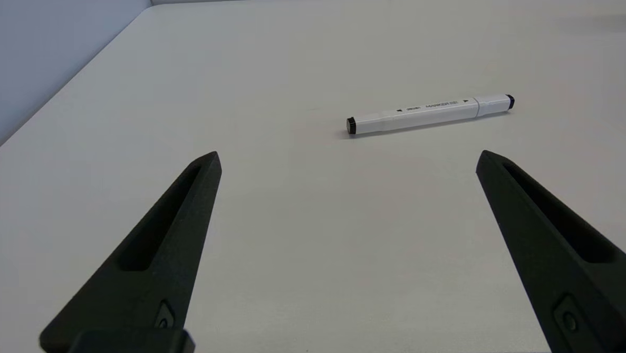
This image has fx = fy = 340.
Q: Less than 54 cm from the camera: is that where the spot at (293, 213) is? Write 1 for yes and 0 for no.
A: 1
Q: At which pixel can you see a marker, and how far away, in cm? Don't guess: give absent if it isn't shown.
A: (430, 113), 29 cm
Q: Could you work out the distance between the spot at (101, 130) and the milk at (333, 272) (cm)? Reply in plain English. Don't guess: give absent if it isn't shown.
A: absent
